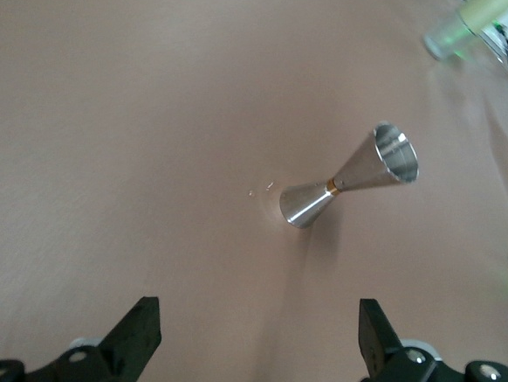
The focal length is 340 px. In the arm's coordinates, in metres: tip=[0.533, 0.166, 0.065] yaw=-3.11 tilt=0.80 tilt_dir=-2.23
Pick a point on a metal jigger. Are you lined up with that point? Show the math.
Metal jigger: at (346, 187)
Going straight down, the gripper lands at: (199, 319)
Offset right in the picture ~ 0.085 m
Offset up in the picture ~ 0.092 m
Picture right, in the arm's axes = (cos(yaw), sin(yaw)) = (cos(-3.11), sin(-3.11)) = (-1.000, -0.032)
Picture up, in the arm's axes = (-sin(yaw), cos(yaw)) = (0.032, -1.000)
Move = offset right * picture right + offset up * picture up = 0.085 * (-1.000, -0.032) + 0.092 * (0.032, -1.000) = (-0.082, -0.095) m
Target = tip + move = (0.533, 0.166) + (-0.082, -0.095) = (0.451, 0.071) m
Distance to move = sqrt((-0.082)**2 + (-0.095)**2) = 0.125 m
Lined up (within 0.02 m)? 0.125 >= 0.02, so no
